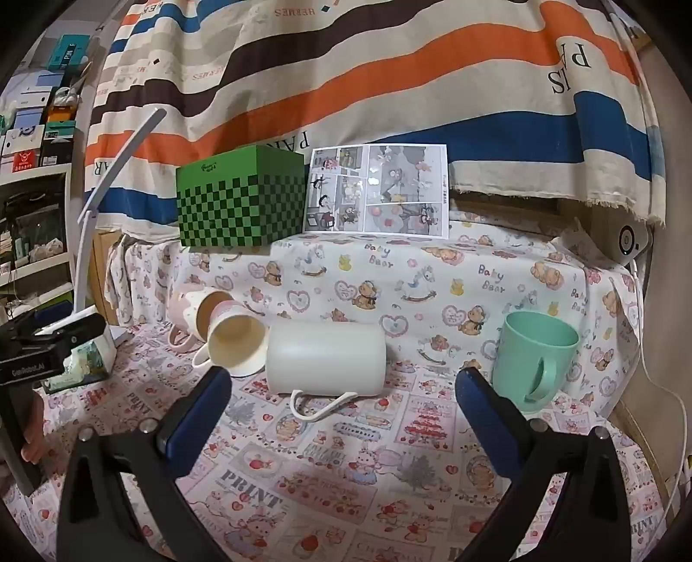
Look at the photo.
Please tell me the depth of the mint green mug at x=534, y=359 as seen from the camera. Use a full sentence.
In camera coordinates, the mint green mug at x=534, y=359 has a depth of 19.1 cm.
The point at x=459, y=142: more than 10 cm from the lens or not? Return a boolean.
true
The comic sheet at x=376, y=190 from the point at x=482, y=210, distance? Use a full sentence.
The actual distance between the comic sheet at x=376, y=190 and the point at x=482, y=210 is close to 16.7 cm.
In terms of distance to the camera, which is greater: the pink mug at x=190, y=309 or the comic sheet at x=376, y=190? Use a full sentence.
Of the pink mug at x=190, y=309 and the comic sheet at x=376, y=190, the one sitting further away is the comic sheet.
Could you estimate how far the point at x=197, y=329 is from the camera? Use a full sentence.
From the viewpoint of this photo, the point at x=197, y=329 is 32.3 cm away.
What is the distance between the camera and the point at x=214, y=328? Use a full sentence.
The distance from the camera to the point at x=214, y=328 is 26.3 cm.
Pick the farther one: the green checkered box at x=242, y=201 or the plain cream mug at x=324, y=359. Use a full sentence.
Of the green checkered box at x=242, y=201 and the plain cream mug at x=324, y=359, the one farther from the camera is the green checkered box.
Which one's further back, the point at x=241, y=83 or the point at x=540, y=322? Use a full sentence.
Between the point at x=241, y=83 and the point at x=540, y=322, the more distant from the lens is the point at x=241, y=83.
